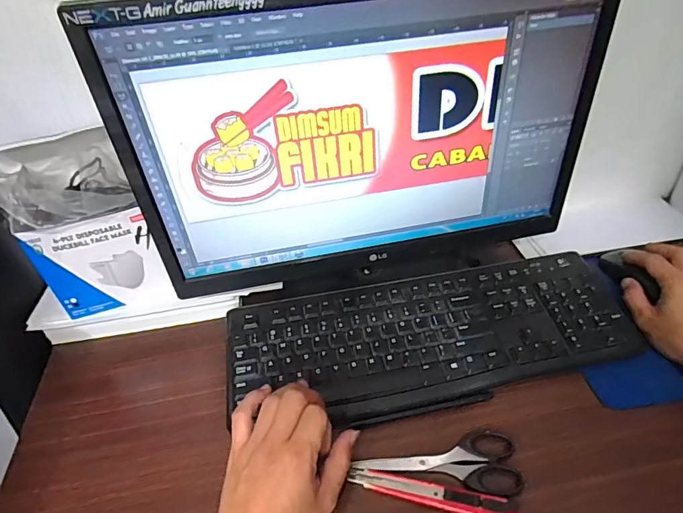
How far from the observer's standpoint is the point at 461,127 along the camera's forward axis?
1.352 feet

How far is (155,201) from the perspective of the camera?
399 millimetres

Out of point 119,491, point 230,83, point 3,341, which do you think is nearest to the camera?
point 230,83

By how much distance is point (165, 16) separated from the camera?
1.038 feet

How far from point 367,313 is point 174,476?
0.251 meters

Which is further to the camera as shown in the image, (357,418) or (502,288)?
(502,288)

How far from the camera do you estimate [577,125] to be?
1.420 ft

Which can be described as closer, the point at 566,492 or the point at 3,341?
the point at 566,492

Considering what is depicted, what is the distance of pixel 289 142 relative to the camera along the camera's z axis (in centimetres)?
39.2

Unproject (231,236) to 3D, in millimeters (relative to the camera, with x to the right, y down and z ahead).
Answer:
(-111, -19, 441)

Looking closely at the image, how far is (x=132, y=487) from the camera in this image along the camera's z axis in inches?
15.66

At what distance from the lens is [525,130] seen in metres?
0.427

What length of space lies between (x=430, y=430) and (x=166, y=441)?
0.263 meters

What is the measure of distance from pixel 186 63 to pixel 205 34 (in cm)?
2.6

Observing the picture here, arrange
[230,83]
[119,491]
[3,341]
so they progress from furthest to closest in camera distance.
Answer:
[3,341] > [119,491] > [230,83]

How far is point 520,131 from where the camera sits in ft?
1.401

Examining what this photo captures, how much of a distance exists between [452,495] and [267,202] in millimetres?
310

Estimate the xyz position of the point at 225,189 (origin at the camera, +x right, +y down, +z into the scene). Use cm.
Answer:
(-10.7, -6.2, 40.7)

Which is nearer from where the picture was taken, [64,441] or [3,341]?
[64,441]

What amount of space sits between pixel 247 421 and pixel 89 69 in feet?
0.976

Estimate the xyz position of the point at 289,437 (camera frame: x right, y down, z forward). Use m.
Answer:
(-0.041, 0.141, 0.335)

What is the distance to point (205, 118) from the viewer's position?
0.366 metres

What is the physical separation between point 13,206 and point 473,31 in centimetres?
42.8
